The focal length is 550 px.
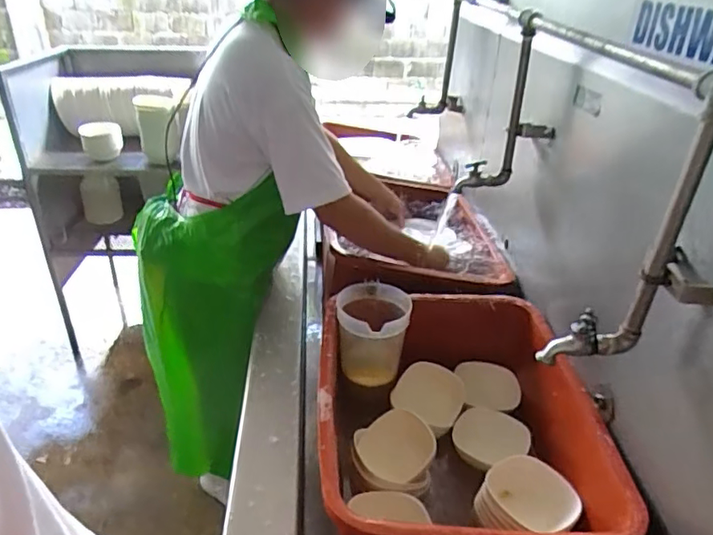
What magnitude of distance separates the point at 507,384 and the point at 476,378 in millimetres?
62

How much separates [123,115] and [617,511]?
2.098 meters

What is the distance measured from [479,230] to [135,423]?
1.435 metres

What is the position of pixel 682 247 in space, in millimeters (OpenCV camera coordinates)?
(414, -25, 718)

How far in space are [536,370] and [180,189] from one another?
0.894 metres

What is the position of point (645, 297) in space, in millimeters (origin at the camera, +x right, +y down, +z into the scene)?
(357, 37, 696)

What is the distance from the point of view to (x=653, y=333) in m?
0.779

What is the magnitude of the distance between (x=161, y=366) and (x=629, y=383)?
1185 millimetres

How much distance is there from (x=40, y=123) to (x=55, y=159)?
0.599ft

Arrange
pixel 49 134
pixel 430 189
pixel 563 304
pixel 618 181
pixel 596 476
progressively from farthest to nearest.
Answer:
pixel 49 134 → pixel 430 189 → pixel 563 304 → pixel 618 181 → pixel 596 476

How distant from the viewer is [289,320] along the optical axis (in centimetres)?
122.8

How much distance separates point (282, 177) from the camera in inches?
44.00

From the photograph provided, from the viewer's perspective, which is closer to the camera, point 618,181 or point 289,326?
point 618,181

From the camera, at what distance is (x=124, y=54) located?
98.34 inches

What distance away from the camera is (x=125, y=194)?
219.0cm

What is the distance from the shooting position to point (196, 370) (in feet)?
4.856

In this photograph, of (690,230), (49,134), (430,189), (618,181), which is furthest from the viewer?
(49,134)

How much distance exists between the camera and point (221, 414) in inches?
59.91

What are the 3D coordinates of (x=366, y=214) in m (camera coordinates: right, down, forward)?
(0.022, -0.117, 1.213)

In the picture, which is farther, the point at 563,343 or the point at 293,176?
the point at 293,176

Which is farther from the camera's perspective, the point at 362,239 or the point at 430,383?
the point at 362,239

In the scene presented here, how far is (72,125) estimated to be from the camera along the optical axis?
213.1 centimetres

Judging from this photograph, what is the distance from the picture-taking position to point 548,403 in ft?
3.331
